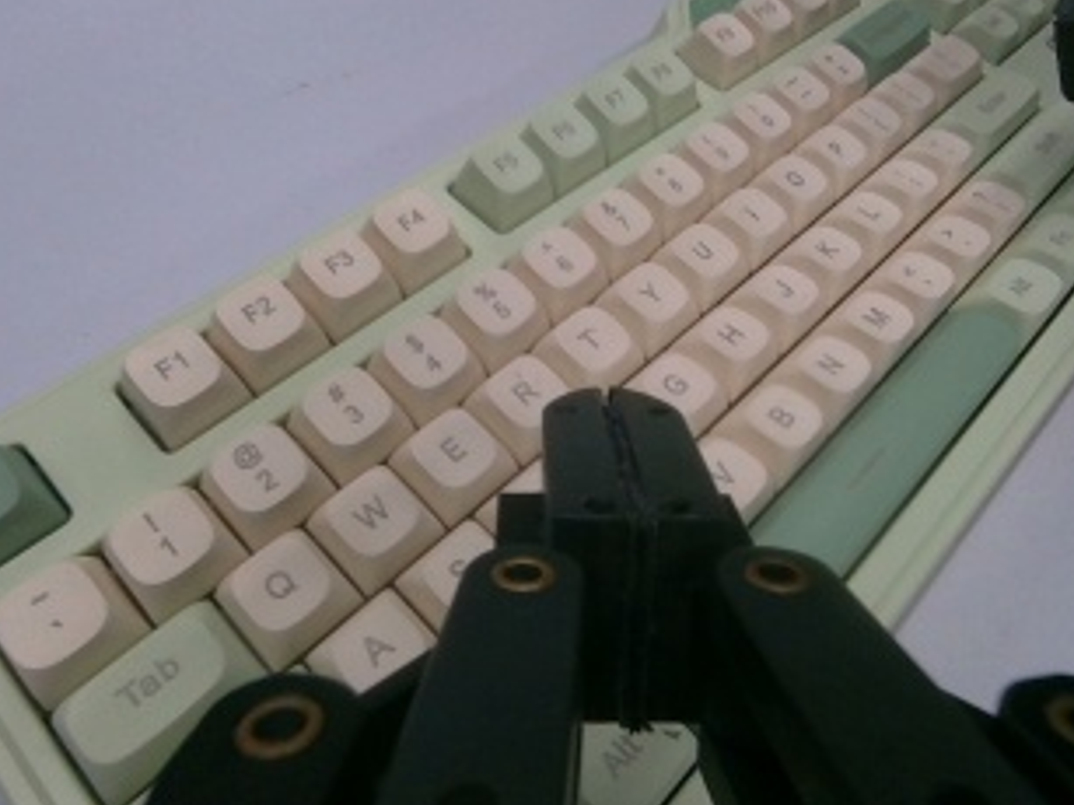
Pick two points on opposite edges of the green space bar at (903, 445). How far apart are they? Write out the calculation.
Real span ~ 1.7 cm
Edges: (861, 409), (930, 468)
Span in the image = sqrt((930 - 861)**2 + (468 - 409)**2) = 91 px
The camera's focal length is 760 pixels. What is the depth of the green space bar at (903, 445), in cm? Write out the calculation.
Distance = focal length * real span / span in the image = 760 * 1.7 / 91 = 14.2 cm
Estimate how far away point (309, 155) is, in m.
0.231
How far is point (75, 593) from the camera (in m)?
0.118
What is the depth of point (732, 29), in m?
0.212
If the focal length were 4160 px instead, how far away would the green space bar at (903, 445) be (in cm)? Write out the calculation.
Distance = focal length * real span / span in the image = 4160 * 1.7 / 91 = 77.7 cm
